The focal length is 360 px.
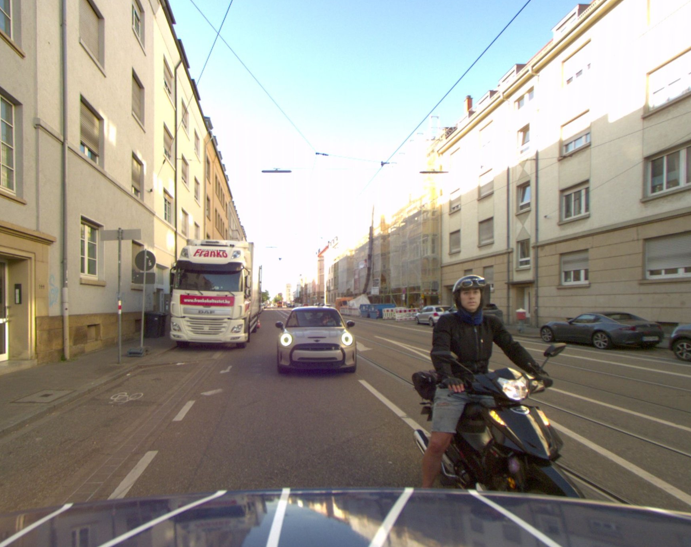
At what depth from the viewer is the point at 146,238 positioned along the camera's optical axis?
46.7 feet

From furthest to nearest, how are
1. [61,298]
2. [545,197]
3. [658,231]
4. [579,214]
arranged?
[545,197], [579,214], [658,231], [61,298]

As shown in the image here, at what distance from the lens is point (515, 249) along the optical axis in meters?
24.2

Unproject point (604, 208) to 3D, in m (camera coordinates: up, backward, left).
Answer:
(2.73, -18.56, -11.05)

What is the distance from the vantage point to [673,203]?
15861 mm

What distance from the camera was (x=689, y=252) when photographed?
50.4 ft

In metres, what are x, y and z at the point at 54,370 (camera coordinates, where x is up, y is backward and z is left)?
(-2.20, -7.13, 6.68)

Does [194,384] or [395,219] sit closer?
[194,384]

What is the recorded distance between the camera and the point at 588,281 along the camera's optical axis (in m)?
19.5

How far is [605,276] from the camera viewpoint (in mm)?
18236

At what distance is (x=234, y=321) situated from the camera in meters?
11.0

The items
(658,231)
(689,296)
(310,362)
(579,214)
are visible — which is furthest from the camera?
(579,214)

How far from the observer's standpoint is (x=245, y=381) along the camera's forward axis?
289 inches

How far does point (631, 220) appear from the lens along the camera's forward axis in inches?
681

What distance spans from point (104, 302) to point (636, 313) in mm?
20094

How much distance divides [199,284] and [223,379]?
463cm

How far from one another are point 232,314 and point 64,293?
4.56 meters

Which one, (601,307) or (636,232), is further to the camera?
(601,307)

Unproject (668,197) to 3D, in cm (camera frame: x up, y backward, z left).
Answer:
(265, -1595, -1157)

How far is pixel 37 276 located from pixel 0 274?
25.9 inches

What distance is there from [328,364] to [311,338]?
0.73m

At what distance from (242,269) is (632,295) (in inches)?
624
